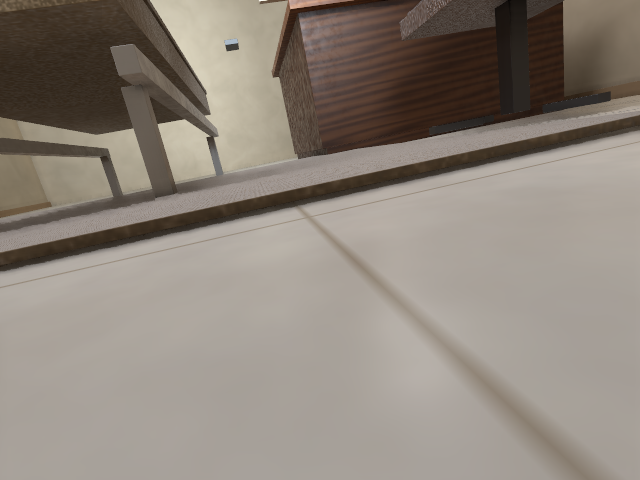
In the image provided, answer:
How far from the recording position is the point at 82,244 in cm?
39.2

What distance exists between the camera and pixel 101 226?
0.439 meters

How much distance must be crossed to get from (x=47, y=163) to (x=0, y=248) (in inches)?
278.57

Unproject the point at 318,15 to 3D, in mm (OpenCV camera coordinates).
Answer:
(-8, -1258, 1937)

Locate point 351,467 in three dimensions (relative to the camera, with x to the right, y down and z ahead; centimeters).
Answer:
(0.6, 4.5, 6.8)

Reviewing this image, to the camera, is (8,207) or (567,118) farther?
(8,207)

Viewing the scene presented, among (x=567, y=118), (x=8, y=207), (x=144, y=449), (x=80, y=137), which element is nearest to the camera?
(x=144, y=449)

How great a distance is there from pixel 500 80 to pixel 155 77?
134.7 centimetres

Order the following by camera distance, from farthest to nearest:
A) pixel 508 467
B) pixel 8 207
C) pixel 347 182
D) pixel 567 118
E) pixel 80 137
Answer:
pixel 80 137 > pixel 8 207 > pixel 567 118 > pixel 347 182 > pixel 508 467

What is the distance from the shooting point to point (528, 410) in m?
0.072

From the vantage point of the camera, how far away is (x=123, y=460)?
0.265 ft

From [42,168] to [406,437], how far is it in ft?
25.046

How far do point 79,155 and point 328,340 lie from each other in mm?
2501

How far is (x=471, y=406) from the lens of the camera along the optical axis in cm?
7.6

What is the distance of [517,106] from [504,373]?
1.664 meters

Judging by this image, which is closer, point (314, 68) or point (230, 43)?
point (314, 68)

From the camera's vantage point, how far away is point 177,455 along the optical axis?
0.079 meters

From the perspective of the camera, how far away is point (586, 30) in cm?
258.1

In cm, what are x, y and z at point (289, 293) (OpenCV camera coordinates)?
(-1.4, 2.5, 15.9)

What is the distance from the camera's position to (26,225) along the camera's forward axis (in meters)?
0.843

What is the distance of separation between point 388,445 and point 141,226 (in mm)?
400

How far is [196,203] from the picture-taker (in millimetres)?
498

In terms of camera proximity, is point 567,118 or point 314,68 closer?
point 567,118
